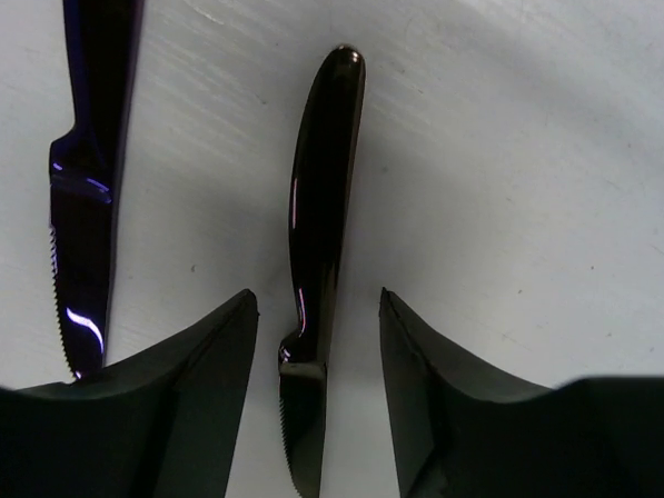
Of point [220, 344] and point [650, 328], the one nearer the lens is point [220, 344].
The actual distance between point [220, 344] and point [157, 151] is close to 60mm.
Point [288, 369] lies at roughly 165mm from the camera.
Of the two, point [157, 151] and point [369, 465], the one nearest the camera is point [157, 151].
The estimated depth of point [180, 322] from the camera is 160mm.
